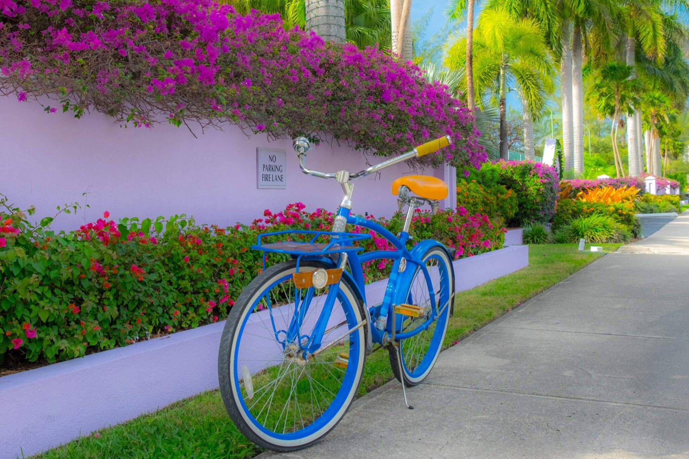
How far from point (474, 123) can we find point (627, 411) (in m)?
5.34

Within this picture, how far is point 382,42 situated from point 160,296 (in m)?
23.8

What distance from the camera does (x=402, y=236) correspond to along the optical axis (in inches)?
141

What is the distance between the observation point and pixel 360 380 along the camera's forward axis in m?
3.11

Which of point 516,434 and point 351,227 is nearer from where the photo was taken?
point 516,434

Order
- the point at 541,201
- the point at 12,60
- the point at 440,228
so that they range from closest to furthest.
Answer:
the point at 12,60 → the point at 440,228 → the point at 541,201

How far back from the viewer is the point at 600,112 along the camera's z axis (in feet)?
119

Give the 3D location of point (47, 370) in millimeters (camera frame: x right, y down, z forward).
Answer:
(-1443, 686, 2893)

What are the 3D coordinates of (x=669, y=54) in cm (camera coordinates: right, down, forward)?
(2123, -1145, 3891)

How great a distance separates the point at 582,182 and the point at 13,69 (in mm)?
20970

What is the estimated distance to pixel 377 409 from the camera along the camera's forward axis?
11.1 ft

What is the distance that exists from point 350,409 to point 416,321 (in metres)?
0.71

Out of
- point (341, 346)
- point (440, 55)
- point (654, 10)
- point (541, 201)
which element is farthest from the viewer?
point (440, 55)

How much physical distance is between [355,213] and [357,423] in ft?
12.8

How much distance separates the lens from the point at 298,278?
8.89 feet

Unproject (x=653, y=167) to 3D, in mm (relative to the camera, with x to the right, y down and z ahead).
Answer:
(27127, -5414, 52188)

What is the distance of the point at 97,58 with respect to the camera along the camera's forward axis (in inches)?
149

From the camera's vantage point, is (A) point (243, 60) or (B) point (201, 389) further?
(A) point (243, 60)

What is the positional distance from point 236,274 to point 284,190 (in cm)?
170

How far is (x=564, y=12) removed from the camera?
25.9 m

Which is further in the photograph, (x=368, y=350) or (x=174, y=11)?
(x=174, y=11)

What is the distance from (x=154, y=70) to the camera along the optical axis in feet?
13.1

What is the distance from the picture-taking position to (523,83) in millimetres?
24875
